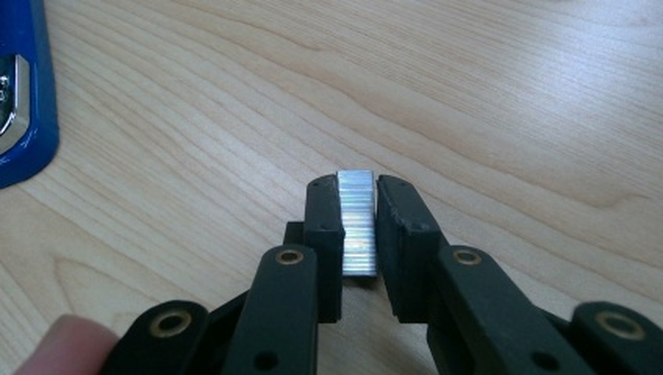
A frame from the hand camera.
<question>What's the camera depth reading for the spot at (x=369, y=197)? I need it in centimetres.</question>
<answer>9 centimetres</answer>
<question>Give me the direct distance from the spot at (x=130, y=274) to the spot at (x=83, y=138). I need it in centimetres.</question>
<answer>7 centimetres</answer>
<question>how much further back is the spot at (x=335, y=111) compared to the spot at (x=130, y=274)
I need it in centimetres.</question>
<answer>3 centimetres</answer>
<question>Estimate the camera's range to the spot at (x=83, y=138). I need it in centimetres.</question>
<answer>14 centimetres</answer>
<question>20 centimetres — is the spot at (x=227, y=203) closer than that to the camera? (yes/no)</question>
<answer>yes</answer>
<question>Need depth of the spot at (x=224, y=164) from the camera. I need it in centimetres.</question>
<answer>13 centimetres</answer>
<question>Work out how far the spot at (x=557, y=128) is from the camera's viewpoint. I need it in centimetres.</question>
<answer>13 centimetres</answer>
